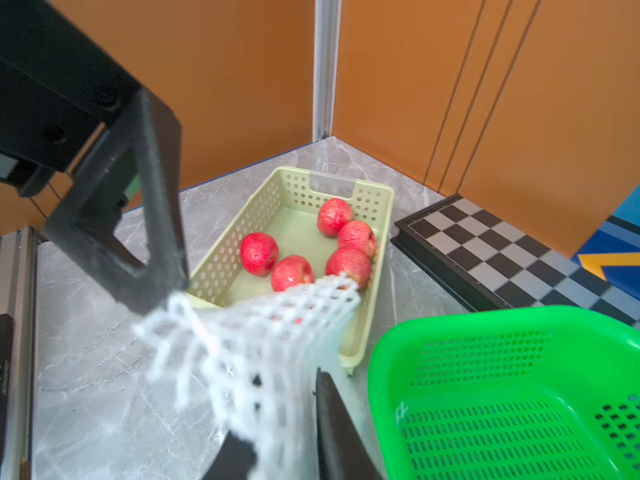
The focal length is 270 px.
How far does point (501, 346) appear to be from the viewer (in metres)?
0.298

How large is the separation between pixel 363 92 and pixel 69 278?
2.320 feet

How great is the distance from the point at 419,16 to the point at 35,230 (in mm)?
841

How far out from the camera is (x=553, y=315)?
29.6 centimetres

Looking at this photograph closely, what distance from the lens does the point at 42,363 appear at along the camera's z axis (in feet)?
1.004

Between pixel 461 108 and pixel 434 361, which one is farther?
pixel 461 108

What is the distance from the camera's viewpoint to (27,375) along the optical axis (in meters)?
0.298

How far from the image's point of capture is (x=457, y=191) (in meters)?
0.597

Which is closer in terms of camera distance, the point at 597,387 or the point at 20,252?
the point at 597,387

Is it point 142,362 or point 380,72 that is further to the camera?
point 380,72

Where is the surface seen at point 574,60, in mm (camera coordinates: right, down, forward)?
(343, -228, 399)

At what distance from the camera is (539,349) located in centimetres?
31.3

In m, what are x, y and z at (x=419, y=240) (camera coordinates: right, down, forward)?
(0.153, 0.000, 0.442)

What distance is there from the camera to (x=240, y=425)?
0.220ft

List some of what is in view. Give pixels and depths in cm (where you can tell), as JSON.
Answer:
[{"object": "white foam net", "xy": [270, 340]}, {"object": "beige basket", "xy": [386, 195], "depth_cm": 46.0}]

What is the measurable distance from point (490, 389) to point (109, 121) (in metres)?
0.408

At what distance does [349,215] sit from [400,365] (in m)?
0.248

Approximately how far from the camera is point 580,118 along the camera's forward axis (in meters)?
0.418
